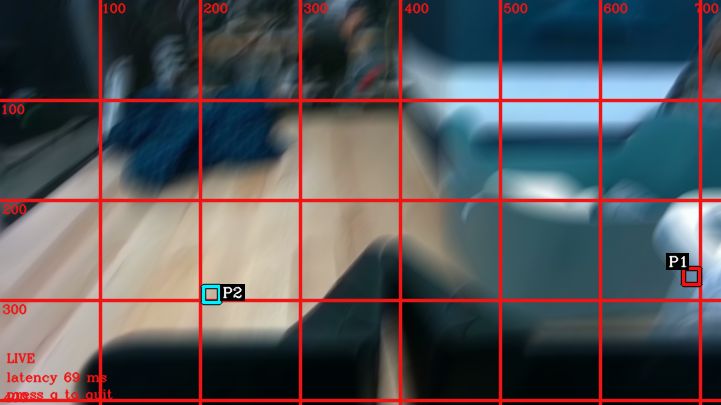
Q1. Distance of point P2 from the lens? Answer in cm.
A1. ~31.6 centimeters

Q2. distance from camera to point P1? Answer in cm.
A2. ~15.2 centimeters

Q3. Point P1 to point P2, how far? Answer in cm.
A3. ~31.7 centimeters

